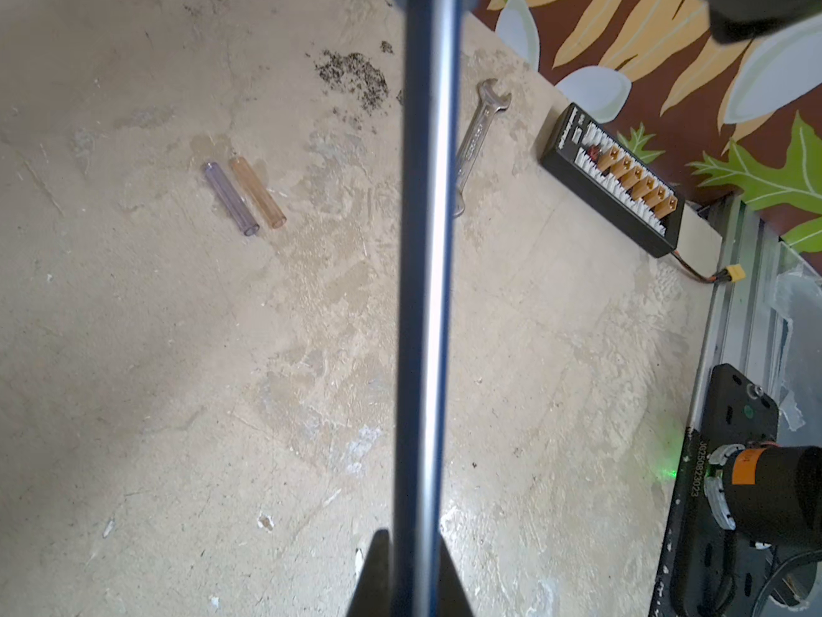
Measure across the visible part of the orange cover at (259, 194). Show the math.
Real size ≈ 5.3 cm
Edges: (234, 157), (281, 226)
Apparent size = √((281 − 234)² + (226 − 157)²) = 83 px
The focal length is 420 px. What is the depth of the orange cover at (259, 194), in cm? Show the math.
Distance = focal length × real size / apparent size = 420 × 5.3 / 83 = 26.8 cm
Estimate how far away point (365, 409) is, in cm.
25.6
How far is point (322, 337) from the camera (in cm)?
25.9
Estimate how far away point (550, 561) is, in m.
0.270
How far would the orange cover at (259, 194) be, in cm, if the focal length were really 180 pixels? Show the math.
Distance = focal length × real size / apparent size = 180 × 5.3 / 83 = 11.5 cm
